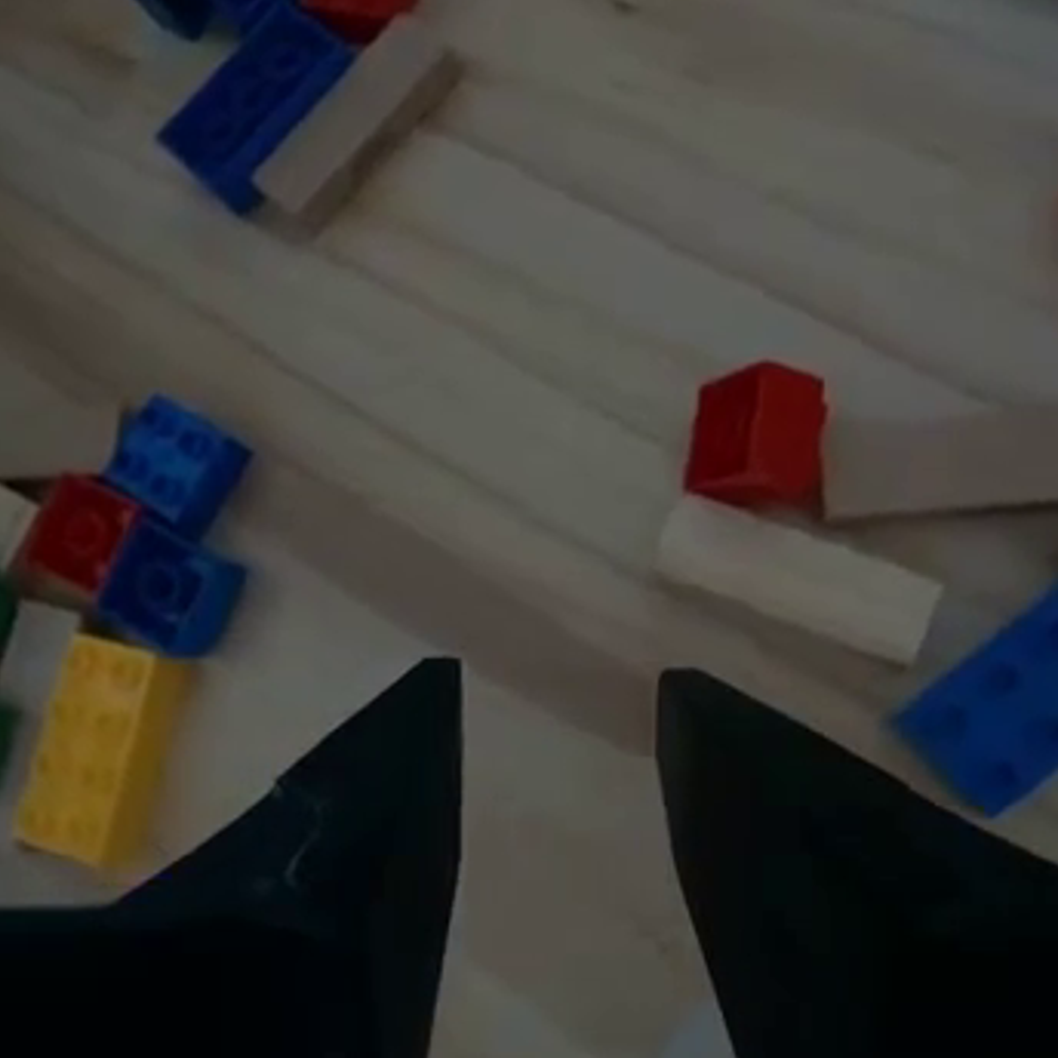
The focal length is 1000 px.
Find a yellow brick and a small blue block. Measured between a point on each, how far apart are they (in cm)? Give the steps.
Yellow brick: at (121, 687), depth ~ 29.8 cm
Small blue block: at (170, 588), depth ~ 30.4 cm
Gap in the image plane ~ 3.2 cm
Depth gap = 30.4 - 29.8 = 0.6 cm
Total distance = sqrt(gap in the image plane**2 + depth gap**2) = sqrt(3.2**2 + 0.6**2) = 3.3 cm
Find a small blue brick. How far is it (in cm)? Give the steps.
Position in the image: (176, 465)
Edges: (120, 430), (225, 500)
Apparent size = sqrt((225 - 120)**2 + (500 - 430)**2) = 126 px
Real size ~ 4.0 cm
Distance = focal length * real size / apparent size = 1000 * 4.0 / 126 = 31.7 cm
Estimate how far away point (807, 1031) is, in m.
0.073
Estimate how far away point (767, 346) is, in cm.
29.6
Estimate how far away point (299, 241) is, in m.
0.341
